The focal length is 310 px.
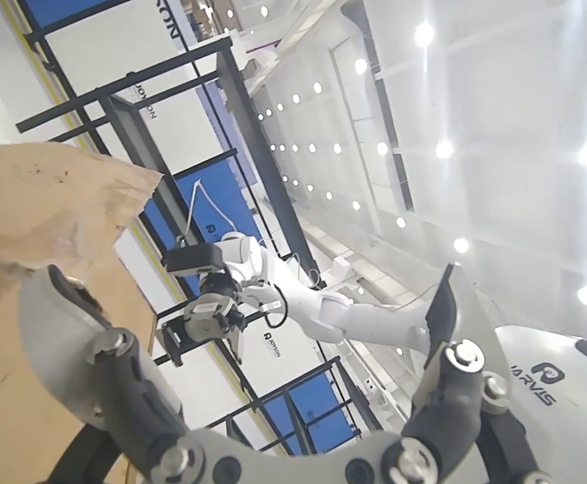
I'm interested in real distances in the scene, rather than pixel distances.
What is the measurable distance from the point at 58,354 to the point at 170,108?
3105mm

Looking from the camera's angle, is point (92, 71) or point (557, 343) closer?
point (557, 343)

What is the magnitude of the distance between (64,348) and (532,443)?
46.0 cm

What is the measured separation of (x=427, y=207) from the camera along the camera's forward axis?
18.128ft

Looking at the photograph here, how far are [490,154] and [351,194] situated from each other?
2.80m

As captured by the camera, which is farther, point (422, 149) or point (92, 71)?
point (422, 149)

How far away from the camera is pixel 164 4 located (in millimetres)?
2496

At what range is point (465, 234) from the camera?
5212 mm

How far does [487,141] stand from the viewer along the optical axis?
169.15 inches

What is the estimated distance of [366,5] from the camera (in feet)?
15.35

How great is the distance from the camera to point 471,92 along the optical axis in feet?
13.68

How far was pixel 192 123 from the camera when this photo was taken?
111.31 inches

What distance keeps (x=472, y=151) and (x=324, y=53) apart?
9.696 feet

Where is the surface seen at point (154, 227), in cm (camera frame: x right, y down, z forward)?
(-132.0, -13.9, 295.2)

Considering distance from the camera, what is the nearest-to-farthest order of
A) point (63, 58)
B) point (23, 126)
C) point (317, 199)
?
point (23, 126)
point (63, 58)
point (317, 199)

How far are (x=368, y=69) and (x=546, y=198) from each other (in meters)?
3.17

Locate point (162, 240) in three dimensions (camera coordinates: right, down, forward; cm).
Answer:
(-127.1, -1.6, 301.1)

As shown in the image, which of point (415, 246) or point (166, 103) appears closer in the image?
point (166, 103)

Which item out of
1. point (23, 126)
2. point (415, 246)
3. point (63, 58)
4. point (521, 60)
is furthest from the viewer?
point (415, 246)

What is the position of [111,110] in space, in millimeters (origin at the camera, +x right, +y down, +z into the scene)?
(-461, -332, 783)

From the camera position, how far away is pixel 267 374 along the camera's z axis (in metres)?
3.55

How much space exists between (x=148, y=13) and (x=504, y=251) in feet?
17.66

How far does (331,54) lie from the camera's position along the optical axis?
17.353 feet
